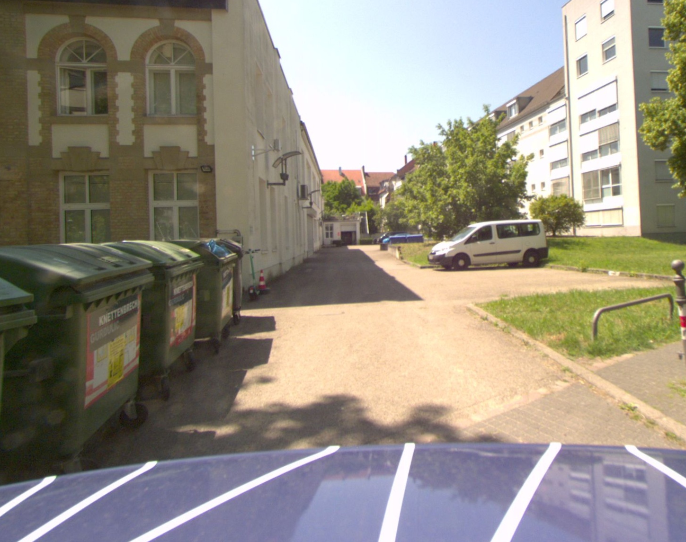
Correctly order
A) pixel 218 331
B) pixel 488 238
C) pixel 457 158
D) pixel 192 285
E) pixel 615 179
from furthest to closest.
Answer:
pixel 615 179
pixel 457 158
pixel 488 238
pixel 218 331
pixel 192 285

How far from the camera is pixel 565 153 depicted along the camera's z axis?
33.3m

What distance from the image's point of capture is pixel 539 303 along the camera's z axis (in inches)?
295

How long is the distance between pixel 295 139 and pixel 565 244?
16022 mm

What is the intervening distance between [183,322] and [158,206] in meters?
7.89

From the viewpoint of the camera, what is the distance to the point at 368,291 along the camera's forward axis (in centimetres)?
1207

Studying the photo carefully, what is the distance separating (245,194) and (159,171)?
2.18 metres

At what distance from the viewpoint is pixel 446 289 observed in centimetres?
1155

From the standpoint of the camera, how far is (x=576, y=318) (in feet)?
21.3

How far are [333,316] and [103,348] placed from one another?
5399mm

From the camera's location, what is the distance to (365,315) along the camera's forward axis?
8.45 m

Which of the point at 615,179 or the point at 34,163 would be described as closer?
the point at 34,163

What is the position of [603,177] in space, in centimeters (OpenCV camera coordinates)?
(1983, -698, 2938)

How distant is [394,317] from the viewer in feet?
26.1

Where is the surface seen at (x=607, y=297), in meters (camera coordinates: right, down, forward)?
(4.99, 0.53, 7.50)

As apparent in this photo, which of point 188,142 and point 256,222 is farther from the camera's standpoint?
point 256,222

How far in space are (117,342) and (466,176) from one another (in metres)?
21.7

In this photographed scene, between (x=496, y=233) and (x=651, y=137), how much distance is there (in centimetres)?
674

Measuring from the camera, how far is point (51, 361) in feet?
8.84

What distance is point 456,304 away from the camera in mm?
8972

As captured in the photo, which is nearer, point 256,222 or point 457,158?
point 256,222

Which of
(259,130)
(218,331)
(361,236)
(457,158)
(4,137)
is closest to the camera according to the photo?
(218,331)

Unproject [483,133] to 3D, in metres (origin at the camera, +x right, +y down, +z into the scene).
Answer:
(9.59, -9.28, 27.28)
